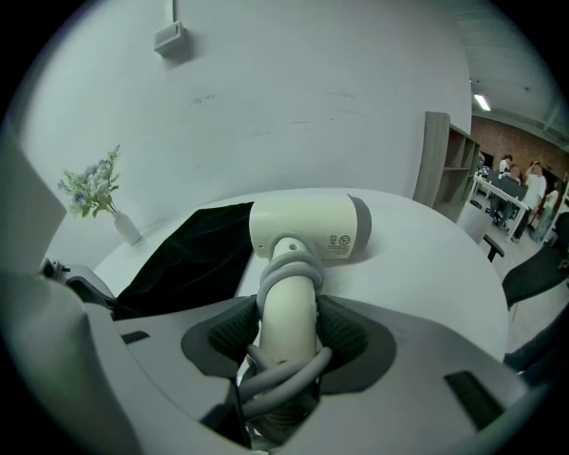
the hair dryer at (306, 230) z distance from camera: 0.128 m
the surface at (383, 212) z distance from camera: 0.236 m
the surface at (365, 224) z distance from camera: 0.127 m
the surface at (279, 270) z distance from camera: 0.102 m
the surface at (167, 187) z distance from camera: 0.374 m
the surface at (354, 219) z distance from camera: 0.124 m
